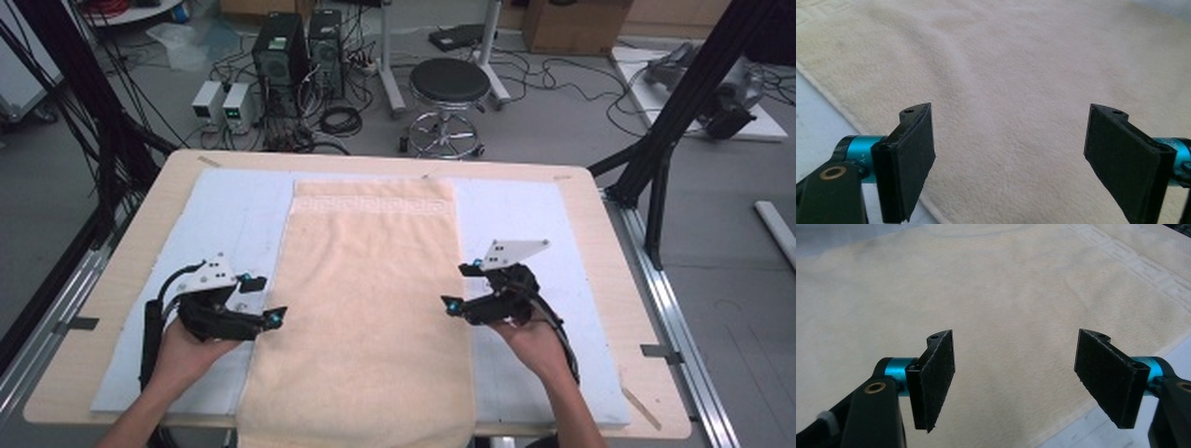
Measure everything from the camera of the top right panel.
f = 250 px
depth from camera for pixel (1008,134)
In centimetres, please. Its depth is about 19 centimetres.
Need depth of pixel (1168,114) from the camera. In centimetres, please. It's roughly 21 centimetres from the lens.
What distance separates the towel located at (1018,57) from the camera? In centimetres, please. About 24 centimetres.
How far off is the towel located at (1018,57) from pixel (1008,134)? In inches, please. Close to 4 inches.
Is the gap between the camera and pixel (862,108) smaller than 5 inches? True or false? False
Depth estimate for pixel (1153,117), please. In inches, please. The depth is 8 inches.
